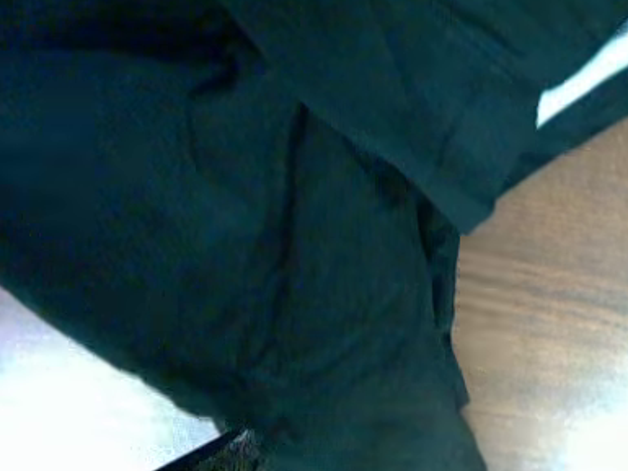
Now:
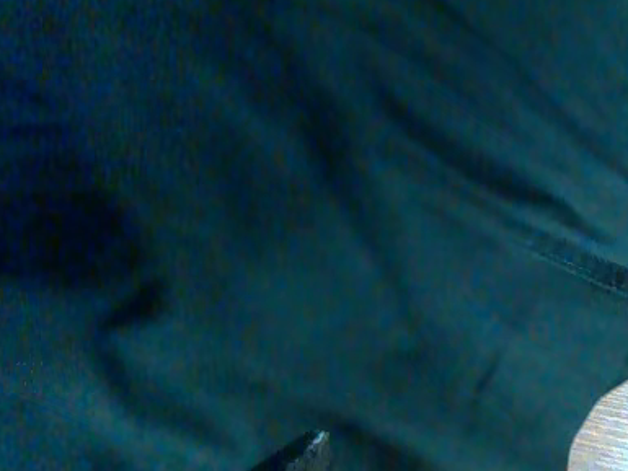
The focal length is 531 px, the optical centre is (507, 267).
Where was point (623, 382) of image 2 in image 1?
[526, 176]
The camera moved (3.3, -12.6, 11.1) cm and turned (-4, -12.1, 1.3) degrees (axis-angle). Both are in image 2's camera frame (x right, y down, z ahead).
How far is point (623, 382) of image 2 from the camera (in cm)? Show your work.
Match in image 1: (526, 176)
Lens distortion: small
With the camera's turn undone = (526, 176) rotated by (4, 12.1, -1.3) degrees = (639, 132)
Shift in y = 132 - 382 = -250 px
Pixels from centre = 132 - 267 = -135 px
Depth = (focal length · move down - pixels from centre · move ahead) / shift = (531 · (-12.6) - (-135) · 11.1) / (-250) = (-6690.6 - (-1498.5)) / (-250) = -5192.1 / (-250) = 20.8 cm
